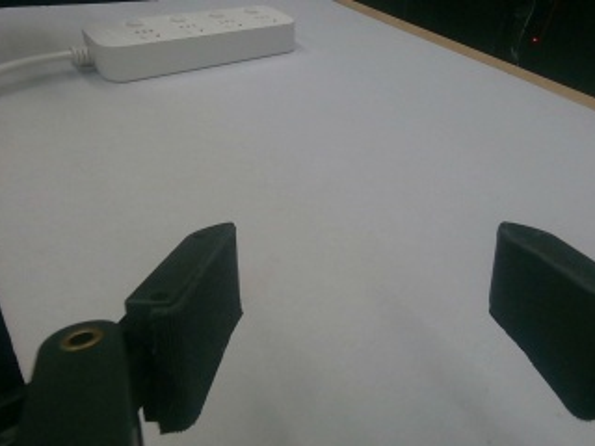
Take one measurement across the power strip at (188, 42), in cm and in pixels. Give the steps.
Actual size ≈ 19.4 cm
Edge pixels: (92, 54), (292, 31)
Size in pixels = sqrt((292 - 92)^2 + (54 - 31)^2) = 201 px
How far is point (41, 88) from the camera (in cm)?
32.8
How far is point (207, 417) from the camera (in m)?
0.15
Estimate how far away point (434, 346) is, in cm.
18.4
